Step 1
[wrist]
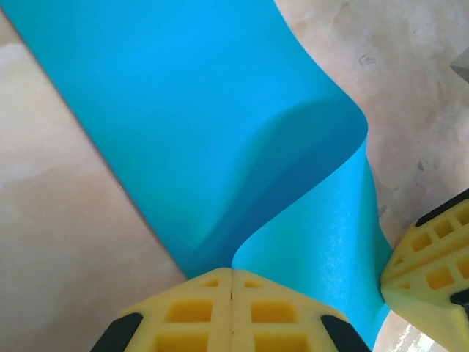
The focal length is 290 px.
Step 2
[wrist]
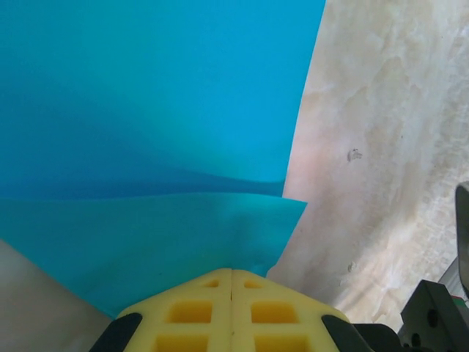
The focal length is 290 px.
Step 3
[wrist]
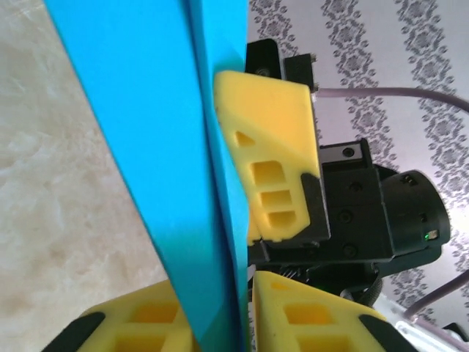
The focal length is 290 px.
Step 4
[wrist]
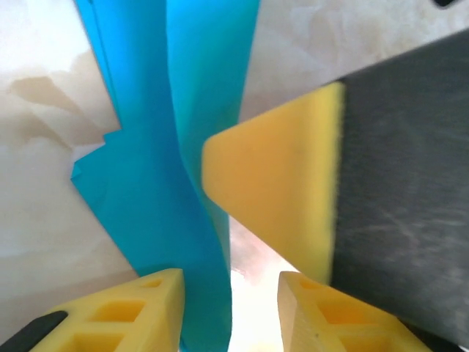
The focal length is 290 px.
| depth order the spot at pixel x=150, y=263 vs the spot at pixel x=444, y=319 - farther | The spot at pixel x=150, y=263 |
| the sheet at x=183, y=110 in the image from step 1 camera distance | 0.10 m |
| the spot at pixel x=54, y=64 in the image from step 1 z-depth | 0.08 m |
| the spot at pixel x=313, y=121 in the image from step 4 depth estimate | 0.05 m |
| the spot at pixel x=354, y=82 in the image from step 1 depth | 0.14 m |
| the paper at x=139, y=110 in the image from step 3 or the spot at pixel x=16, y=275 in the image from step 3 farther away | The spot at pixel x=16, y=275 in the image from step 3 |
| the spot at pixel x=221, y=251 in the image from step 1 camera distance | 0.10 m |
